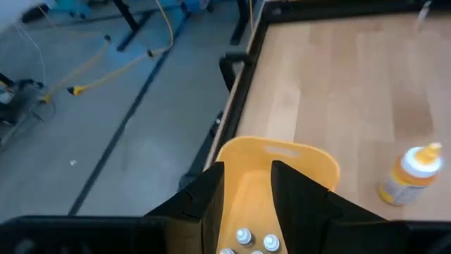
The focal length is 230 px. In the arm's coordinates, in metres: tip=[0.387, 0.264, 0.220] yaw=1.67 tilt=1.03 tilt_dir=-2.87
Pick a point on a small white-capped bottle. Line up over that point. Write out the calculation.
Small white-capped bottle: at (271, 243)
Spot straight below the gripper: (287, 252)
Gap right in the picture ≈ -0.014 m
Gap up in the picture ≈ 0.003 m
Picture right, in the arm's axes = (cos(yaw), sin(yaw)) = (cos(1.67), sin(1.67)) = (-0.099, 0.995)
Picture up, in the arm's axes = (-sin(yaw), cos(yaw)) = (-0.995, -0.099)
Move = gap right × picture right + gap up × picture up = -0.014 × (-0.099, 0.995) + 0.003 × (-0.995, -0.099) = (-0.002, -0.014) m
Target = tip + move = (0.387, 0.264) + (-0.002, -0.014) = (0.385, 0.250) m
Length of the move = √((-0.002)² + (-0.014)²) = 0.014 m
Lined up already (within 0.02 m)? 0.014 < 0.02, so yes
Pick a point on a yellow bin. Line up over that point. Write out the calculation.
Yellow bin: at (248, 154)
Spot straight below the gripper: (287, 252)
Gap right in the picture ≈ -0.032 m
Gap up in the picture ≈ 0.117 m
Picture right, in the arm's axes = (cos(yaw), sin(yaw)) = (cos(1.67), sin(1.67)) = (-0.099, 0.995)
Picture up, in the arm's axes = (-sin(yaw), cos(yaw)) = (-0.995, -0.099)
Move = gap right × picture right + gap up × picture up = -0.032 × (-0.099, 0.995) + 0.117 × (-0.995, -0.099) = (-0.113, -0.043) m
Target = tip + move = (0.387, 0.264) + (-0.113, -0.043) = (0.274, 0.221) m
Length of the move = √((-0.113)² + (-0.043)²) = 0.121 m
Lined up already (within 0.02 m)? 0.121 ≥ 0.02, so no
